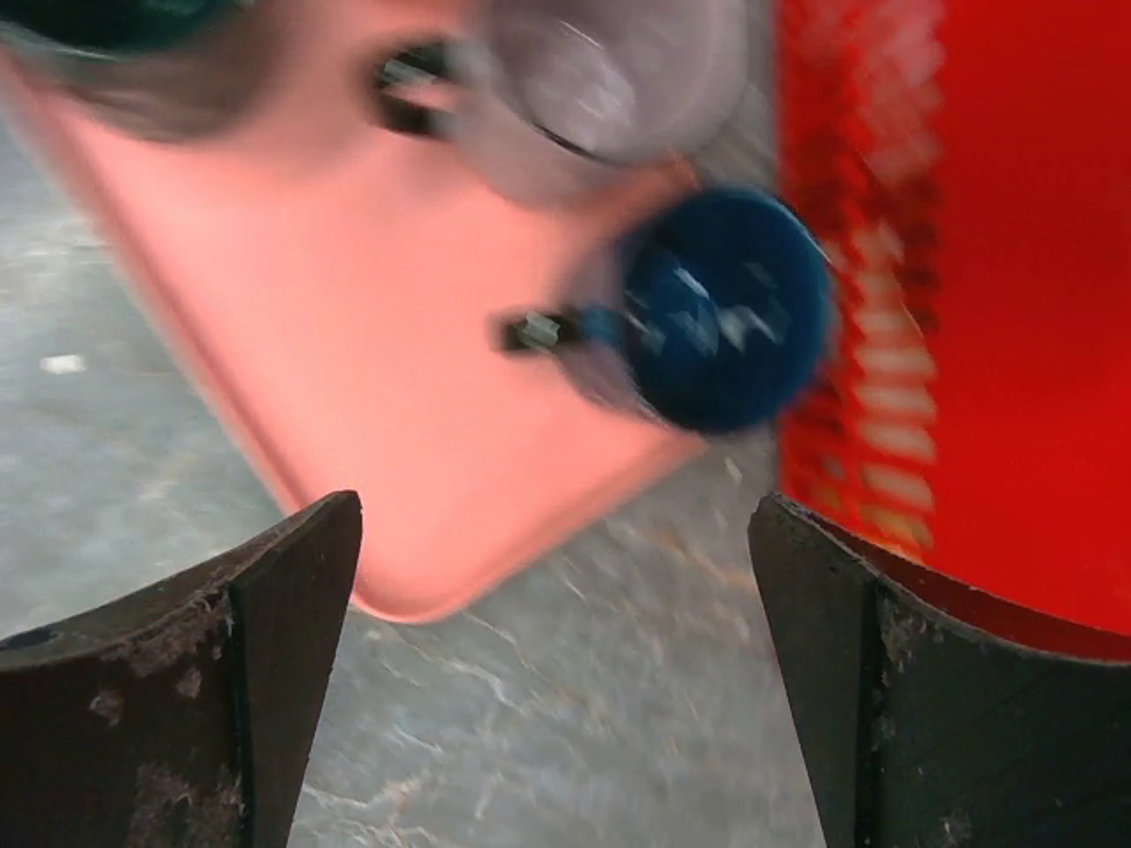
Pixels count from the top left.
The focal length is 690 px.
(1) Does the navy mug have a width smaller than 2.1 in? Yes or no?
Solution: no
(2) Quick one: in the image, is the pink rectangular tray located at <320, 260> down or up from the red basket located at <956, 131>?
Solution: down
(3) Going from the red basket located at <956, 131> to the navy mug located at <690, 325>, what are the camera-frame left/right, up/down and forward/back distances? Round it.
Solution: left by 3 in, down by 2 in and forward by 4 in
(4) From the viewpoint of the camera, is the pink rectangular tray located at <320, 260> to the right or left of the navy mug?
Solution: left
